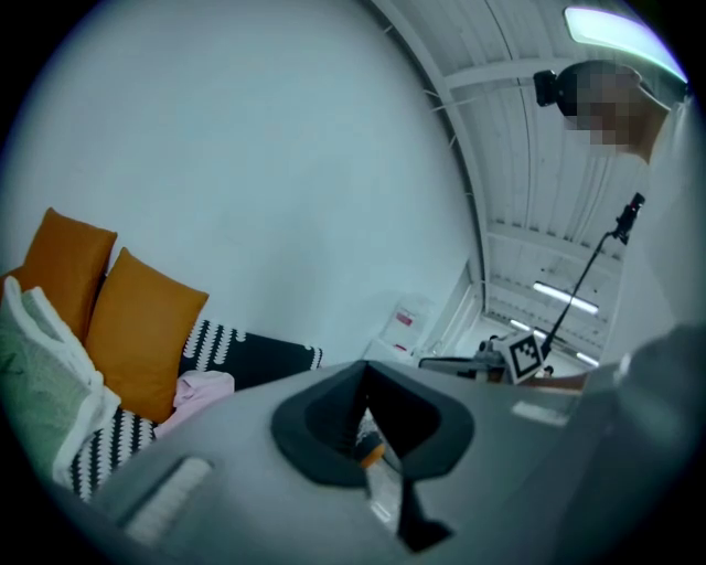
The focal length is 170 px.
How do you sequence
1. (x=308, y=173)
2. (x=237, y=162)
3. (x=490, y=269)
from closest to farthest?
(x=237, y=162) → (x=308, y=173) → (x=490, y=269)

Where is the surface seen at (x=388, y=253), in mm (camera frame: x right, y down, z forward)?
(240, -213, 1213)

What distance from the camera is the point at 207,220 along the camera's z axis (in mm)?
523

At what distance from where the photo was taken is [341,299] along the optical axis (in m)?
1.078

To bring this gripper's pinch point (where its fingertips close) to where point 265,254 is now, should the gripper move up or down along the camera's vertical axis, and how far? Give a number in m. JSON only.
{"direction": "up", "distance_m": 0.183}

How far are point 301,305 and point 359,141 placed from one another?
3.282 feet

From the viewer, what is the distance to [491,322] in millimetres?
4977

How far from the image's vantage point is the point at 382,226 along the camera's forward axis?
1095 millimetres

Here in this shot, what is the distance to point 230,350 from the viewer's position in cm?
65.3

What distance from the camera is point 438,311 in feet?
7.226

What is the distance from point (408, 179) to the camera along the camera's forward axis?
43.24 inches

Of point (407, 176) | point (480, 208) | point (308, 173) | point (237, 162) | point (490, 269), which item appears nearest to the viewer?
point (237, 162)

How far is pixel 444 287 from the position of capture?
2.061m

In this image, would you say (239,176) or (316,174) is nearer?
(239,176)

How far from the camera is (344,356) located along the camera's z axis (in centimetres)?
127.1

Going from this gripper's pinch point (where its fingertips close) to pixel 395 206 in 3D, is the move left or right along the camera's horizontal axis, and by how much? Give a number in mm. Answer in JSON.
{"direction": "right", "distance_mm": 269}

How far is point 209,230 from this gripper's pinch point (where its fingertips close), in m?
0.795

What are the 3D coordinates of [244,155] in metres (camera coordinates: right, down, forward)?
(-0.471, -0.534, 0.521)

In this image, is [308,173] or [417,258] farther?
[417,258]

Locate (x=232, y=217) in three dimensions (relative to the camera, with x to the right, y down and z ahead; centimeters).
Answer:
(-52.5, -27.1, 58.4)

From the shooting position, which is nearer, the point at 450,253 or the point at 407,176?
the point at 407,176

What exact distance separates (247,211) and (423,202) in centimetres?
127.8

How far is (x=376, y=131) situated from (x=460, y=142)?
0.981 metres

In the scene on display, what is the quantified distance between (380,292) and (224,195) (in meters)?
1.137

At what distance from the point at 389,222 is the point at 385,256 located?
0.248 metres

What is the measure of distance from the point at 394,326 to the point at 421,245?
0.766m

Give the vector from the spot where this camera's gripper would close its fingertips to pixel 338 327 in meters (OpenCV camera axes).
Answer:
(-0.136, 0.263, 1.023)
